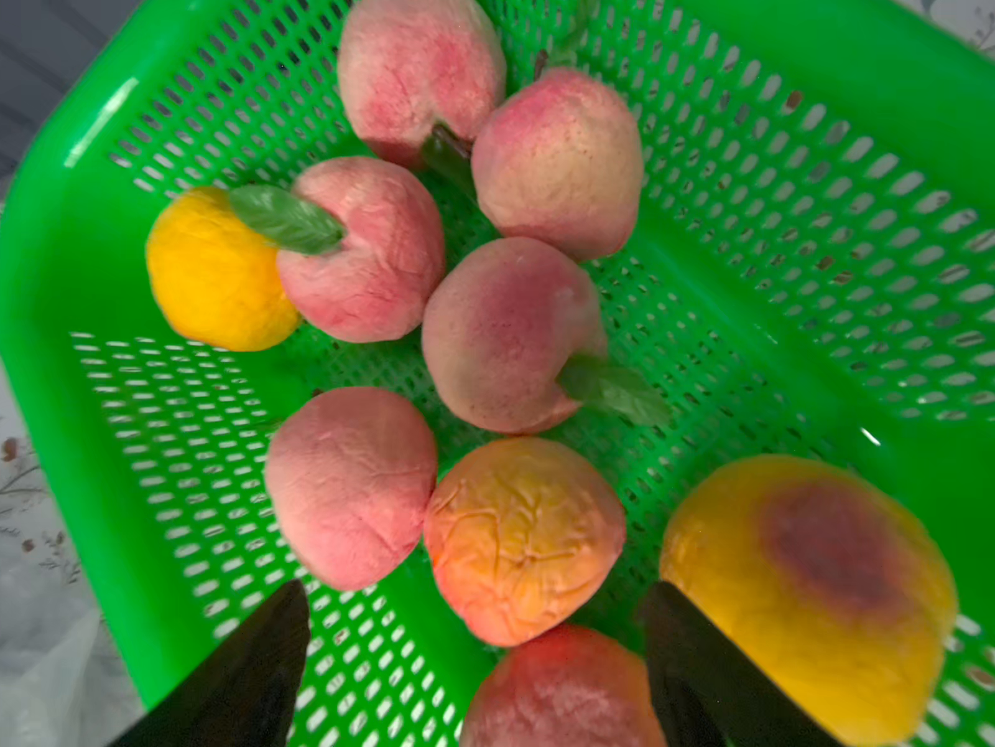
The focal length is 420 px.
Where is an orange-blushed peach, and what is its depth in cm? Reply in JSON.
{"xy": [522, 538], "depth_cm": 12.6}
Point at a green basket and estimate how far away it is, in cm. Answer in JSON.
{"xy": [870, 162], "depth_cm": 11.8}
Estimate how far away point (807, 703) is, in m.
0.103
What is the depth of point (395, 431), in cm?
15.1
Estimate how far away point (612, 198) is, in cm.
15.2
